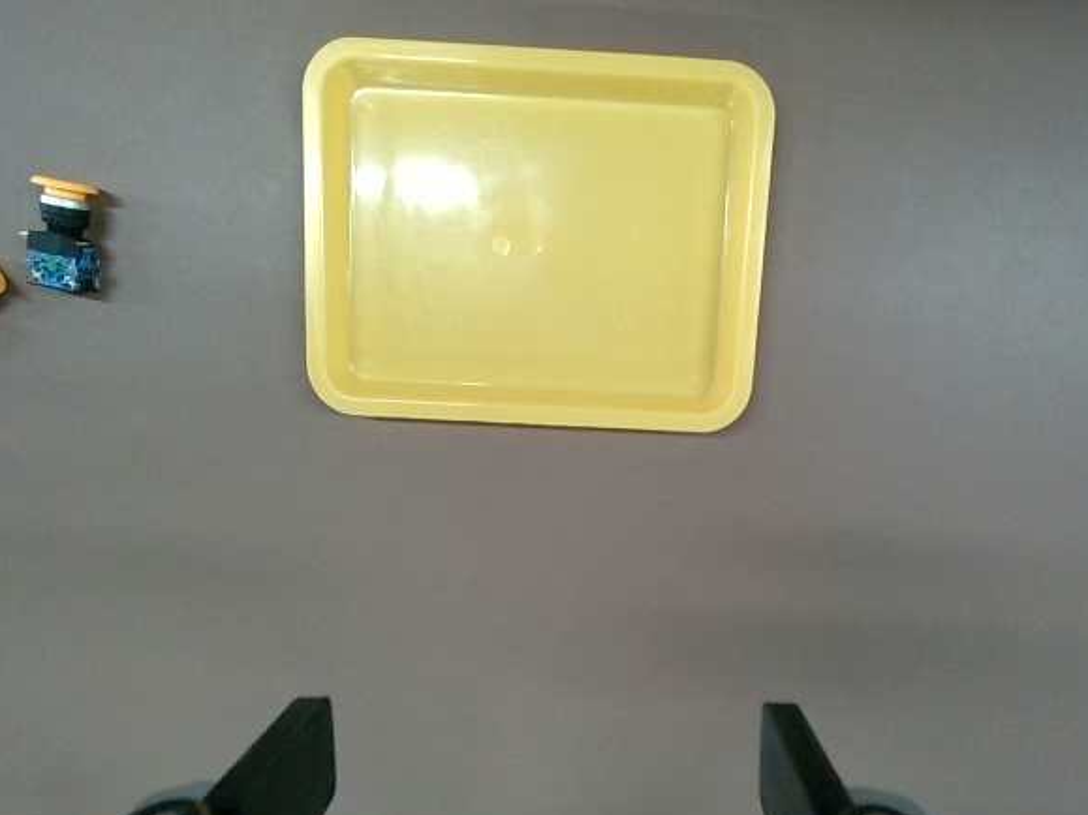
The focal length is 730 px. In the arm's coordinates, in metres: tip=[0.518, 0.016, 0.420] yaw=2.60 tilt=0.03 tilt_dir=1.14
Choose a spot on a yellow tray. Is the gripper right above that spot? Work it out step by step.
Yellow tray: at (538, 237)
Spot straight below the gripper: (581, 451)
Error right in the picture ≈ -0.030 m
Error up in the picture ≈ 0.165 m
Picture right, in the arm's axes = (cos(yaw), sin(yaw)) = (cos(2.60), sin(2.60)) = (-0.857, 0.516)
Picture up, in the arm's axes = (-sin(yaw), cos(yaw)) = (-0.516, -0.857)
Move = error right × picture right + error up × picture up = -0.030 × (-0.857, 0.516) + 0.165 × (-0.516, -0.857) = (-0.059, -0.157) m
New position = tip + move = (0.518, 0.016) + (-0.059, -0.157) = (0.459, -0.141) m
Length of the move = √((-0.059)² + (-0.157)²) = 0.168 m
Lined up (within 0.02 m)? 0.168 ≥ 0.02, so no
